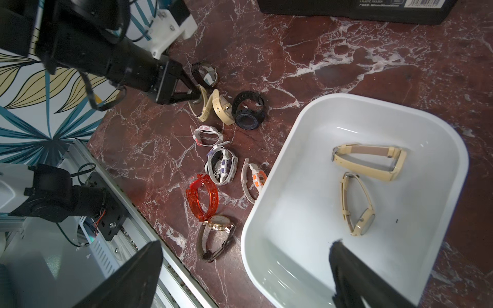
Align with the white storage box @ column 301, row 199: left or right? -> right
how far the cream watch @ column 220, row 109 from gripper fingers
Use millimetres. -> 243
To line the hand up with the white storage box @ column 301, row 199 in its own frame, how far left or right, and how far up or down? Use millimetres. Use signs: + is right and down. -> [88, 90]
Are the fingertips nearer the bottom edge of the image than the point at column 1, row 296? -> no
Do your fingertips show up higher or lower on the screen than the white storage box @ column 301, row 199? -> lower
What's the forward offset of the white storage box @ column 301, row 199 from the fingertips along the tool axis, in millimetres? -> 143
